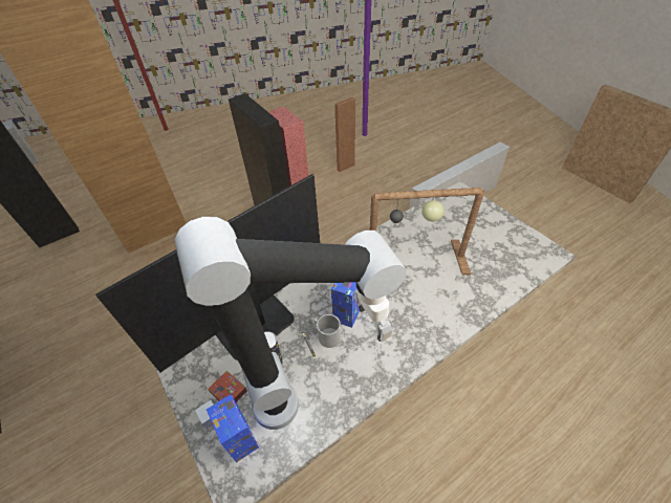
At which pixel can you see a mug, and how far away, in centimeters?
(327, 327), 120.5 centimeters

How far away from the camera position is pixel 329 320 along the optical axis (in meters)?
1.175

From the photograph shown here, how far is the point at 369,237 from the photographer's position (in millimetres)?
761

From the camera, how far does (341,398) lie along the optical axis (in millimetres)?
1067

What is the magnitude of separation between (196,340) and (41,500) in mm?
1262

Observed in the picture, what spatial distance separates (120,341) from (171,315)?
1406mm

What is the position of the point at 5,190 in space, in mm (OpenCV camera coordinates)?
(-1912, -356, 2278)

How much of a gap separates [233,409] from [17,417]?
64.36 inches

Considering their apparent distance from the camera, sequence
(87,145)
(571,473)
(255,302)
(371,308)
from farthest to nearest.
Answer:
(87,145), (571,473), (255,302), (371,308)

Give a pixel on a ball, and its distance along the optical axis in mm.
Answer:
(432, 211), 1183 mm

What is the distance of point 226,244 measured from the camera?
1.878 ft

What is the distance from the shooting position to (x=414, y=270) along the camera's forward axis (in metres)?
1.355

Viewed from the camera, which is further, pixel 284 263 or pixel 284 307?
pixel 284 307

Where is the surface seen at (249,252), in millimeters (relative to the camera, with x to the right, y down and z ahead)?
(-132, 1, 601)

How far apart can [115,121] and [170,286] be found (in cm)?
153.3

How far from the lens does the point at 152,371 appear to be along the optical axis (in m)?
1.985

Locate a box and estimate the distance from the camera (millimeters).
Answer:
(226, 388), 1068 millimeters

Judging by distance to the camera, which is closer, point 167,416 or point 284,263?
point 284,263

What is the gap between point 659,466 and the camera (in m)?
1.629

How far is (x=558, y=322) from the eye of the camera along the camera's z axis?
2099mm
